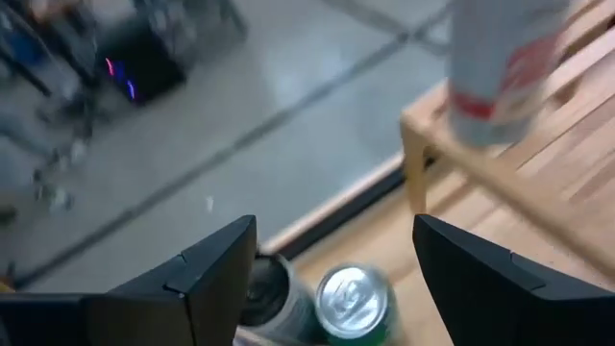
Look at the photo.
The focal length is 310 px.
Query: I want to know how far pixel (266, 25) is from the camera. Round it.
Result: 2.7 m
Query: Q: distance between pixel (540, 217) and pixel (421, 92)? Round it.
Result: 1.6 m
Query: Camera distance of pixel (540, 217)? Round it.
Result: 0.2 m
Query: Pixel (421, 92) or pixel (51, 52): which one is farther away from the camera?
Result: pixel (51, 52)
Query: Pixel (111, 95) is how far from the camera? Round it.
Result: 2.7 m
Query: What's the depth to pixel (295, 310)? Round it.
Result: 0.2 m
